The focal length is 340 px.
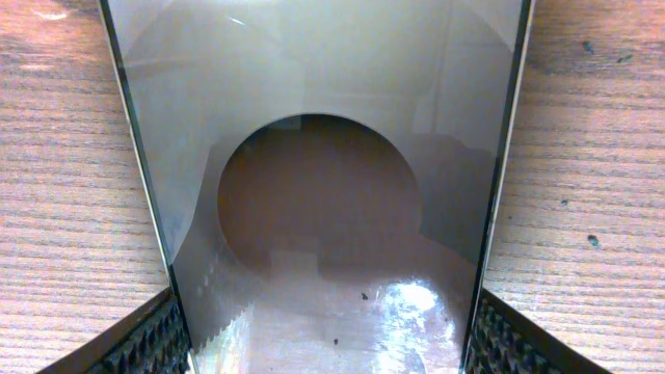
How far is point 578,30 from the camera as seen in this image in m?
0.07

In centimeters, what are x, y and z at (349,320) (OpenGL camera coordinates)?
(0.4, -3.5, -8.8)

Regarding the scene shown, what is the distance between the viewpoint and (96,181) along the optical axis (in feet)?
0.27

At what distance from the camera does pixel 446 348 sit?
3.60 inches

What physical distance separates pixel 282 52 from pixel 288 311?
0.06 metres

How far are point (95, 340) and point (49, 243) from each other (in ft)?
0.13

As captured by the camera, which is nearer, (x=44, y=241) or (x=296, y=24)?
(x=296, y=24)

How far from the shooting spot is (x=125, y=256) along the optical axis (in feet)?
0.30

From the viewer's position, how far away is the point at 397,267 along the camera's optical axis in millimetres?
82

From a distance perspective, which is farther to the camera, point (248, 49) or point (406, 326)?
point (406, 326)

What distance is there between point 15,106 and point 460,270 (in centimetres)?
11.1

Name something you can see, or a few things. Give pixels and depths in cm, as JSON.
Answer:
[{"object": "phone", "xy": [323, 187], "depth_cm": 7.5}]

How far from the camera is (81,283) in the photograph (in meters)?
0.10

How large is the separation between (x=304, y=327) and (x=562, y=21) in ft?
0.30

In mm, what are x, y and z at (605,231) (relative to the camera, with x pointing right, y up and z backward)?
(69, -11, -86)

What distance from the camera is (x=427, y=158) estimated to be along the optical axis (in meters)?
0.07

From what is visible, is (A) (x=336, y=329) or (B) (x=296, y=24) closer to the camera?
(B) (x=296, y=24)

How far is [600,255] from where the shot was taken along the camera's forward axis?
88 millimetres
